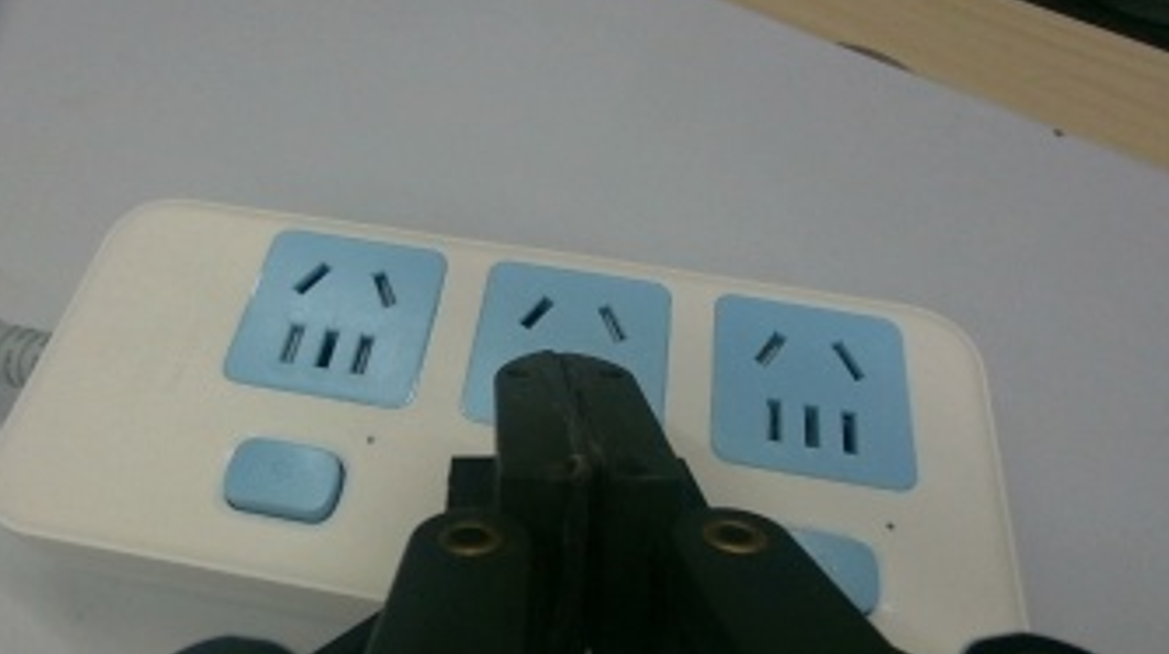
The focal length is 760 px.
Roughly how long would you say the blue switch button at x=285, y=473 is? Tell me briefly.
Roughly 1.8 cm.
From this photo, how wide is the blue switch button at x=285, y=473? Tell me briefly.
1.2 cm
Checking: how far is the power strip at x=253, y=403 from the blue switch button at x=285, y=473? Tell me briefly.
Close to 1.5 cm.
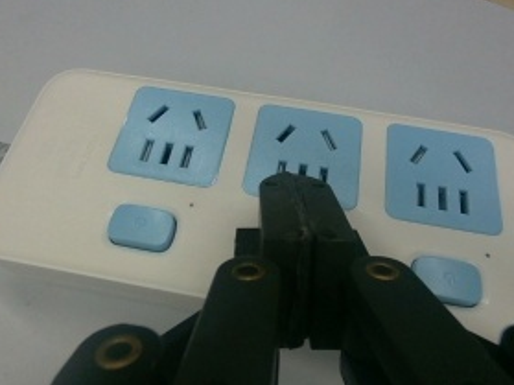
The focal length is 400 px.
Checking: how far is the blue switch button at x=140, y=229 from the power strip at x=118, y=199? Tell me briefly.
Close to 1.3 cm.
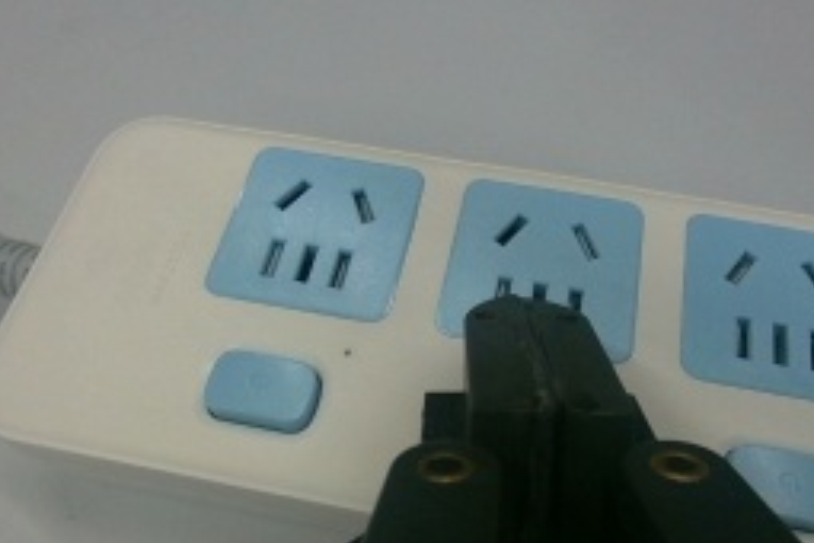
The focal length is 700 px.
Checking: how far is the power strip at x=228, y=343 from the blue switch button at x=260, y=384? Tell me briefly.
Close to 1.1 cm.
